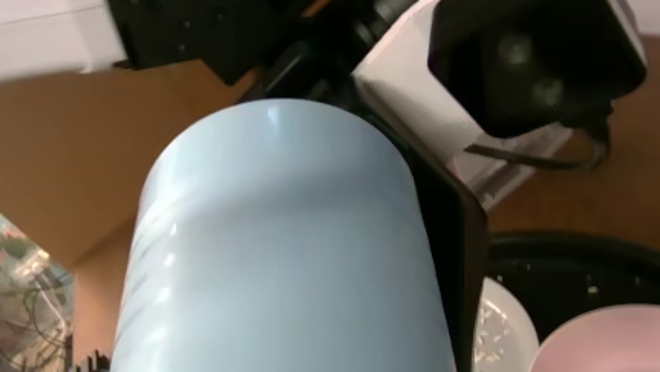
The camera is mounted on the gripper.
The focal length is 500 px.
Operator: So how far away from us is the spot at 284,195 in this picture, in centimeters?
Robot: 8.6 cm
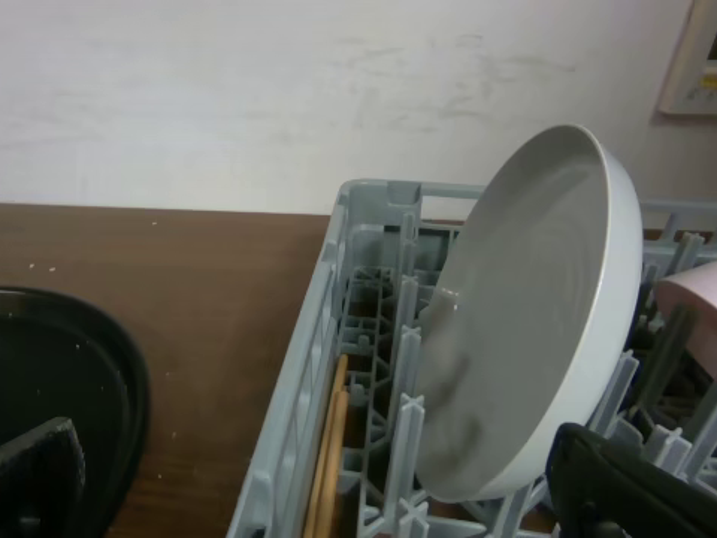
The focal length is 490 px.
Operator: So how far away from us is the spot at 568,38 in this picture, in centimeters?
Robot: 53.9 cm
